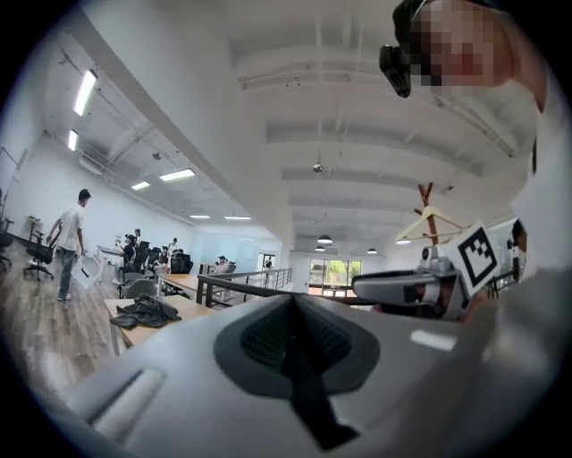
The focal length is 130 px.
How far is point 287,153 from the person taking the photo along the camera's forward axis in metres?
3.05

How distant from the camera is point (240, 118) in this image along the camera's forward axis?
1.50m

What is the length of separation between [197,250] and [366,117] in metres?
7.57

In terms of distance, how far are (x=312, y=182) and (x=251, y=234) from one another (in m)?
3.36

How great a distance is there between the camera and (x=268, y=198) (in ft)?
10.43

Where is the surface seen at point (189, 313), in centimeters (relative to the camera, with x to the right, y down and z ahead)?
(-84.8, 72.0, 87.1)

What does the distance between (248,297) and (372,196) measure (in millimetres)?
4989

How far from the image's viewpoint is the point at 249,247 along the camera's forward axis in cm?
561.3

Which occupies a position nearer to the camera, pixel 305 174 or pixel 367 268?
pixel 305 174

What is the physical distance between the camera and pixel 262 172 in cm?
259.3

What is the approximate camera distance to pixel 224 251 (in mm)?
5606

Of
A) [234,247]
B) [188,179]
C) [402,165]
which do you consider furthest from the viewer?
[234,247]

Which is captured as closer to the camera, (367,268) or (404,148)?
(404,148)

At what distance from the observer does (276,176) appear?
137.25 inches

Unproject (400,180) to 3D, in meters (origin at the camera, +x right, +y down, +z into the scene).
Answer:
(3.376, -1.464, 3.278)

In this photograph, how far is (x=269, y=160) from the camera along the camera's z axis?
110.54 inches

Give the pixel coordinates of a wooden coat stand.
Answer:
(428, 216)

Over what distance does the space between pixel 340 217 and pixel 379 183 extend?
2570 millimetres
